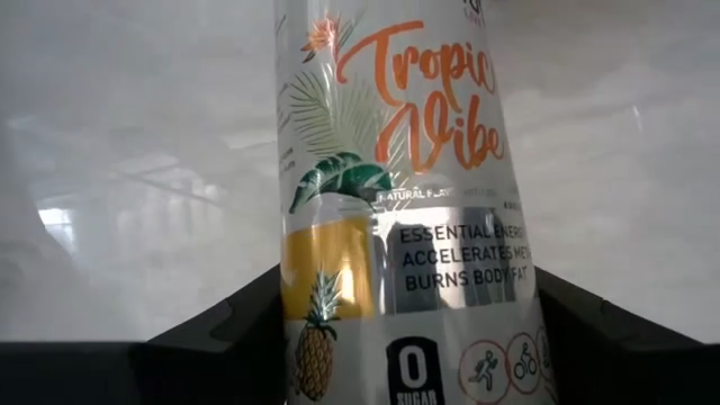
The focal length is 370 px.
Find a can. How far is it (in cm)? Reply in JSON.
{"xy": [394, 169], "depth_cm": 6.9}
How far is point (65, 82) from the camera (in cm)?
15.9
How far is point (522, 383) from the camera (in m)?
0.064
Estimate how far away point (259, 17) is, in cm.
15.4
